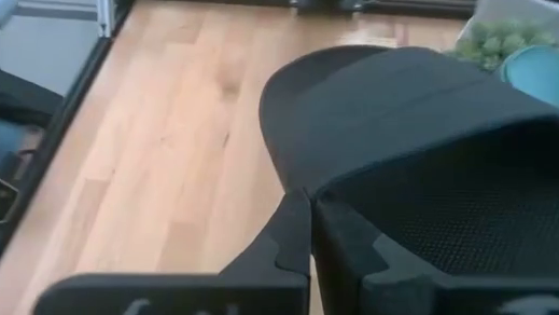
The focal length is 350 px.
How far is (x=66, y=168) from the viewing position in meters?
0.464

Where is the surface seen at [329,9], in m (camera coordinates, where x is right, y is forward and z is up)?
(0.087, 0.607, 0.260)

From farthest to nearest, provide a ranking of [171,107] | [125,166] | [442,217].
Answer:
1. [171,107]
2. [125,166]
3. [442,217]

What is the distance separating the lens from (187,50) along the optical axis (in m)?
0.578

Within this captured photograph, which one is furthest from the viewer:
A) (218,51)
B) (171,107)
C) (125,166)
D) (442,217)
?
(218,51)

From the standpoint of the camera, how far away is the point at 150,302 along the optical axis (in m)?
0.034

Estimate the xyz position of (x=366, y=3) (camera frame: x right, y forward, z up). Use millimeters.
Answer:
(152, 606, 269)

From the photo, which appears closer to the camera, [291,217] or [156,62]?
[291,217]

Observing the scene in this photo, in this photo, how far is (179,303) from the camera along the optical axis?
0.111 feet

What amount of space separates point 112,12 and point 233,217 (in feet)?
1.457

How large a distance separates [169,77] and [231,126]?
0.470 ft

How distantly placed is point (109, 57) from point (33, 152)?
0.197 metres

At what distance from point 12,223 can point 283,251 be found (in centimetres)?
48.4

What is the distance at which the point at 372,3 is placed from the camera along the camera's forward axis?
607mm

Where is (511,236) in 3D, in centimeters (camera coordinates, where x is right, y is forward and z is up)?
(9.7, 14.6, -3.3)

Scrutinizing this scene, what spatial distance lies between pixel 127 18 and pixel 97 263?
44.2cm

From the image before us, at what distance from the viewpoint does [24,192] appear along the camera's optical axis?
1.422ft

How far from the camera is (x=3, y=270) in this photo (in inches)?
15.58

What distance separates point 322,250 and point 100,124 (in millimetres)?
502

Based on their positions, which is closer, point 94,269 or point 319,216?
point 319,216

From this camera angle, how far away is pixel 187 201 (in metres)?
0.437

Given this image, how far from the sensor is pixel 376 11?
61.8 centimetres

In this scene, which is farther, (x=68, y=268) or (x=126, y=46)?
(x=126, y=46)
